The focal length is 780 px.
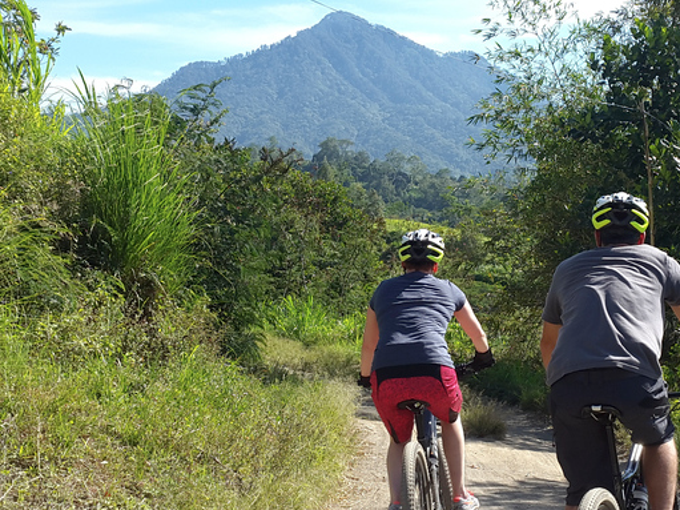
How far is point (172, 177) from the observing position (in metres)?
8.47

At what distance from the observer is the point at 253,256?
381 inches

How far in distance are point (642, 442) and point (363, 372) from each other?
72.8 inches

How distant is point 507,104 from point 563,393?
32.4 feet

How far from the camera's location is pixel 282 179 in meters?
16.9

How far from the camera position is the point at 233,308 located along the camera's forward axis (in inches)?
373

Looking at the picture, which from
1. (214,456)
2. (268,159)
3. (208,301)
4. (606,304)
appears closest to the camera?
(606,304)

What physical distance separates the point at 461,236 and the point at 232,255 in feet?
36.2

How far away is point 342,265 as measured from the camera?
23.8 metres

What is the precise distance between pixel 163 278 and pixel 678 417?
19.2 feet

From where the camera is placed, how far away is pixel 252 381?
817 cm

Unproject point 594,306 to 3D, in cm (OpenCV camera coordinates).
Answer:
(106, 22, 325)

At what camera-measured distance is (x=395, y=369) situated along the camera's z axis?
14.0 ft

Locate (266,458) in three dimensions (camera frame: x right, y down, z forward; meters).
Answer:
(-0.58, 1.60, 6.14)

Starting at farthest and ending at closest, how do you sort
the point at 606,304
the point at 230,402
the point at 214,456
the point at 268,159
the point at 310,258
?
the point at 310,258 > the point at 268,159 > the point at 230,402 > the point at 214,456 > the point at 606,304

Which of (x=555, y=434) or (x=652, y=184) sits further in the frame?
(x=652, y=184)

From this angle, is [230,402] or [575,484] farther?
[230,402]

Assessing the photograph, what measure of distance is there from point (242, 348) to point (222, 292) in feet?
2.33

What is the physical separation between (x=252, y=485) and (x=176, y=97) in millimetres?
6361

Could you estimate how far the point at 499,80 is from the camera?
12254 mm

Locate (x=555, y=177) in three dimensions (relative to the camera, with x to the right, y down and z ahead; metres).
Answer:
(3.32, -1.19, 12.05)

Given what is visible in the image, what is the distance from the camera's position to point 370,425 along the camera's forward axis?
32.6 ft

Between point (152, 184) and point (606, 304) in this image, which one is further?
point (152, 184)
